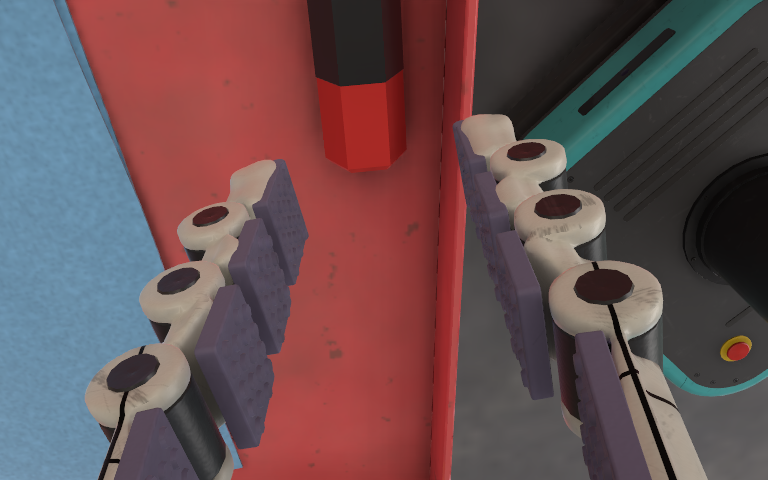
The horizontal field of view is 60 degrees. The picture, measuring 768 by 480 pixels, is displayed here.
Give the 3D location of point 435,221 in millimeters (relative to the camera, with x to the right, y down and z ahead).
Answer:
(21, -8, 279)

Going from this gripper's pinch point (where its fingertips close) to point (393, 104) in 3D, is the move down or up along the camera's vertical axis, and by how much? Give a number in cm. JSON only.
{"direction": "up", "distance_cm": 4.1}

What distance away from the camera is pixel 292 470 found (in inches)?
13.47

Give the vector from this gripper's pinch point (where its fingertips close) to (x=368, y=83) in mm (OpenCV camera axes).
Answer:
(-4, -46, 71)

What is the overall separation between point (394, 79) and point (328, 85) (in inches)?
0.88

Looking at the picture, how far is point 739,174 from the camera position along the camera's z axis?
33.46 inches

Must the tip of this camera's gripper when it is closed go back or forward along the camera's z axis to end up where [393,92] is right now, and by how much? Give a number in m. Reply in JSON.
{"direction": "forward", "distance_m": 0.079}

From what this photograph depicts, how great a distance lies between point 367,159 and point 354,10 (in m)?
0.05

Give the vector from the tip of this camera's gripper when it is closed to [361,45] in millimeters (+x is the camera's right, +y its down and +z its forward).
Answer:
(-6, -57, 65)

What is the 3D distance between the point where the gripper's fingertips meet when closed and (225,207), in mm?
33

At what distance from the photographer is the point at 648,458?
0.07m

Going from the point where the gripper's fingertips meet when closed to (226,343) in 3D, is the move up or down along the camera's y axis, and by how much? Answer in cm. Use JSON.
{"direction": "down", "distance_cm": 2.1}

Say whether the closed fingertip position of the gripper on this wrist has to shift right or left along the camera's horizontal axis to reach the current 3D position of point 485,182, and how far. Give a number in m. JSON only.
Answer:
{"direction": "right", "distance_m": 0.021}

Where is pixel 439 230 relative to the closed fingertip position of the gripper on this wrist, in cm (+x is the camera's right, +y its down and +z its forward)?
(2.5, 0.1, 13.1)

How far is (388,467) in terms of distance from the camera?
1.143 ft

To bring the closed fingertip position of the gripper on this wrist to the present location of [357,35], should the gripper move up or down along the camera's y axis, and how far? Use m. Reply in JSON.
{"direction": "up", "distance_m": 0.060}

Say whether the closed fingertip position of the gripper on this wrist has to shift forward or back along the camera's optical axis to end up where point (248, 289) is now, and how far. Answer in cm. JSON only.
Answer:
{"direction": "back", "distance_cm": 2.5}

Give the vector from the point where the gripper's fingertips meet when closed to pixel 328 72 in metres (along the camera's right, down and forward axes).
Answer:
(-0.017, -0.051, 0.073)

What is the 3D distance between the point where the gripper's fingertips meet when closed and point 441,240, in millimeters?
131

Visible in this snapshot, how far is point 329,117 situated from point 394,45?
0.03 m
